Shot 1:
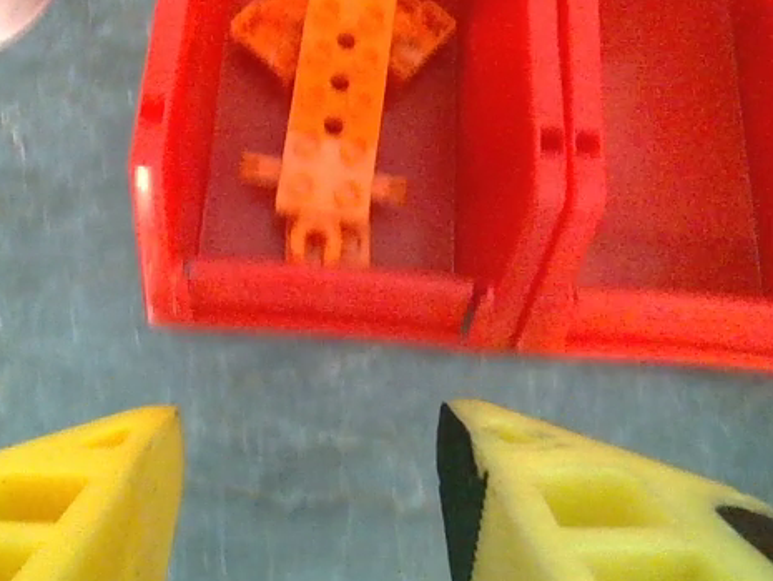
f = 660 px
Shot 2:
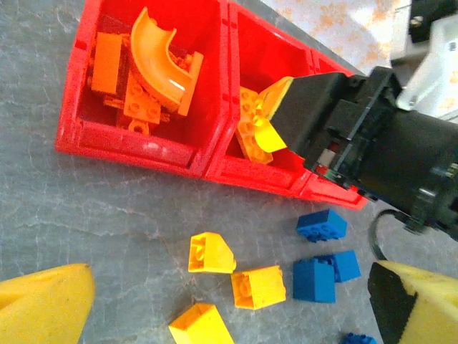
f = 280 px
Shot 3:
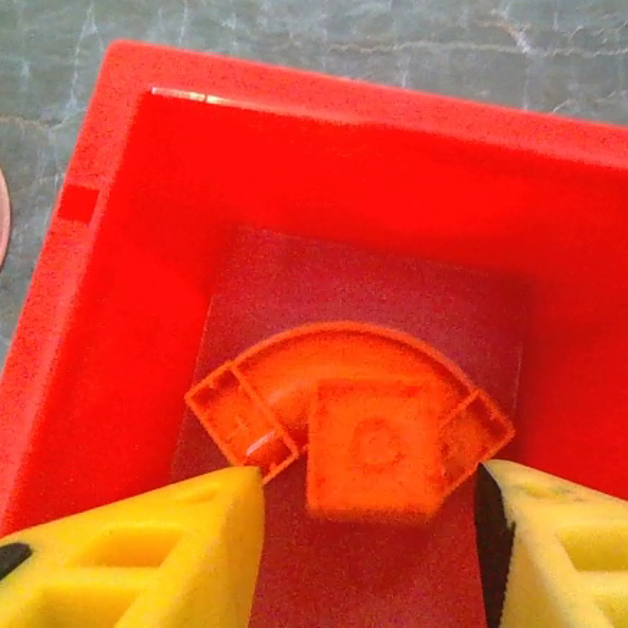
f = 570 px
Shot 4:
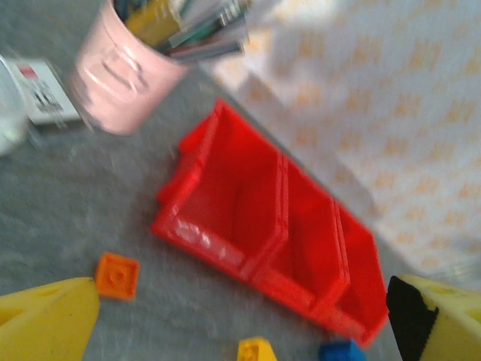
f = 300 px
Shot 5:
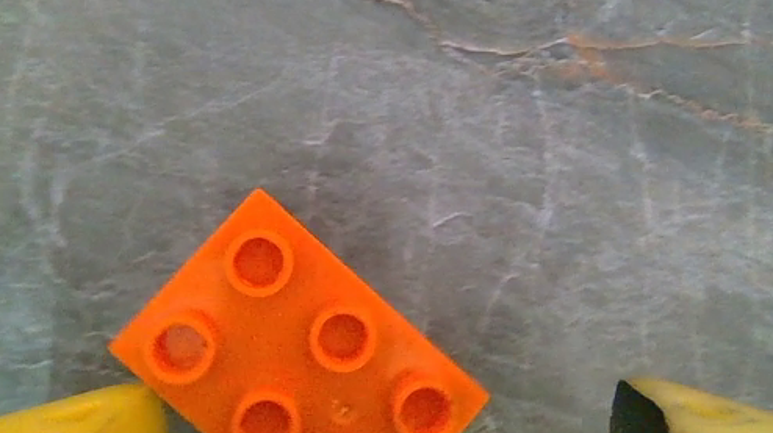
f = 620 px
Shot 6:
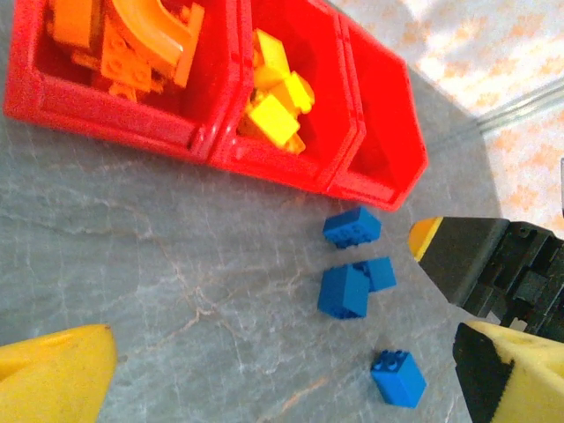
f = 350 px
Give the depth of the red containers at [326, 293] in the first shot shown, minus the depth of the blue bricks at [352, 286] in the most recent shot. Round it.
-11 centimeters.
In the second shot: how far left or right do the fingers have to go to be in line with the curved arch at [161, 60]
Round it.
Left: 6 centimeters.
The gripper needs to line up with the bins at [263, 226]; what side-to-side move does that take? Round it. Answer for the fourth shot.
Right: 3 centimeters.
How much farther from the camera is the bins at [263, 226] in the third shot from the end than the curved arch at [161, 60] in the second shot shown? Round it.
11 centimeters.
